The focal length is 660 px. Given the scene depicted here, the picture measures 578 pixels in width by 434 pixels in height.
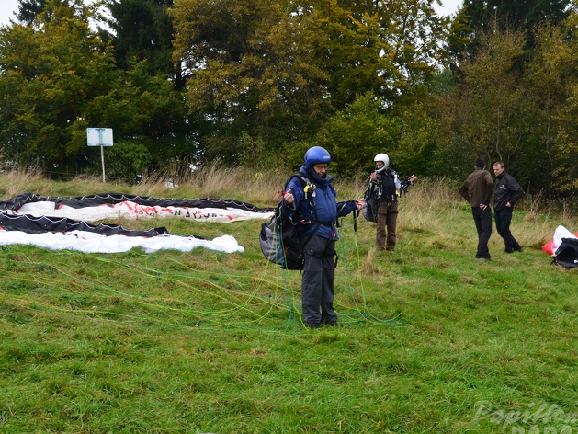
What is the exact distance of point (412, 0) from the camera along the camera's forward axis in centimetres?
2907

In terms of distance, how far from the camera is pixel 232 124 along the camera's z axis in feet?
94.2

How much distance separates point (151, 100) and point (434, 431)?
26217mm

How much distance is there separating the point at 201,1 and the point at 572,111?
14.6m

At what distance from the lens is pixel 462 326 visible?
6.50 meters

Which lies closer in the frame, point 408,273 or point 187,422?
point 187,422

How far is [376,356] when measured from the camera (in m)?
5.35

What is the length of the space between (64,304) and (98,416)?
258 centimetres

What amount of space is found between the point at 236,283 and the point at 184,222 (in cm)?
470

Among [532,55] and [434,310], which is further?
[532,55]

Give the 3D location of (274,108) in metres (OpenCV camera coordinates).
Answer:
(-0.61, -4.52, 27.24)

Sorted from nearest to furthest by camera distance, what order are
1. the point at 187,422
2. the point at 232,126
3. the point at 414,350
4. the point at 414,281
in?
the point at 187,422, the point at 414,350, the point at 414,281, the point at 232,126

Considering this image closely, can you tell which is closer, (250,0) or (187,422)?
(187,422)

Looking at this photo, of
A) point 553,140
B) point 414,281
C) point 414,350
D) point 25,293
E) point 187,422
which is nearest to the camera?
point 187,422

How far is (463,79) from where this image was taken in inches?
1185

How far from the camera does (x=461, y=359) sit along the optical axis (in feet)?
17.1

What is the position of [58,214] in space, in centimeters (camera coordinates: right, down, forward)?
(-424, -4, 1218)

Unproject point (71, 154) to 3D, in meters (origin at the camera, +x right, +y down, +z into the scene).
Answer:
(-9.30, -2.65, 28.26)

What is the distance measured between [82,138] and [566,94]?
1869cm

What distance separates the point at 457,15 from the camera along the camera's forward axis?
31896 mm

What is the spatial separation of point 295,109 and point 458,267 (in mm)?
19007

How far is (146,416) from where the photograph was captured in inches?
156

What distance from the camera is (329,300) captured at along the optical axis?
632cm
